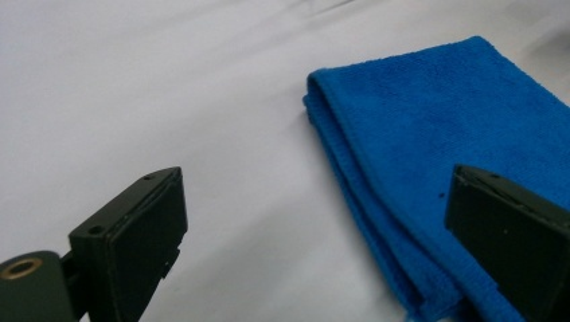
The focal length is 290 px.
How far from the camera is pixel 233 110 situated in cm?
18.2

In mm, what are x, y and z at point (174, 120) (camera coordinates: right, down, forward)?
(-67, -25, 176)

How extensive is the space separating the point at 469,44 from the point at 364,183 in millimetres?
136

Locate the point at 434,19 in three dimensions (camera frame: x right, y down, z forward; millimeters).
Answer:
(127, -121, 246)

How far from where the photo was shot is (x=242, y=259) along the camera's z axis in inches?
5.41

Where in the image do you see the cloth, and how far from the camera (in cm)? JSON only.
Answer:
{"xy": [436, 134], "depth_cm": 16.7}

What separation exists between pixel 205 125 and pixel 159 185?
0.098 meters

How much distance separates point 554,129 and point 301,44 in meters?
0.169

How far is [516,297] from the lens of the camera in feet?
0.224

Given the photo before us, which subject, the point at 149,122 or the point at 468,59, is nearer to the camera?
the point at 149,122

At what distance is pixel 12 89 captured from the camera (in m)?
0.181

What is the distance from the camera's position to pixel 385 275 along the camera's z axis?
0.135 metres

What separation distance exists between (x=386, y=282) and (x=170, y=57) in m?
0.194

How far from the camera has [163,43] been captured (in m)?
0.209

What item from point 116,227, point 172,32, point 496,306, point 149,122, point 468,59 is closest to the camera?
point 116,227

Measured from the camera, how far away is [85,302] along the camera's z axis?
62 millimetres

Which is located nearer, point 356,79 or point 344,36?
point 356,79

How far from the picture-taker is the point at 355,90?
17.1 centimetres
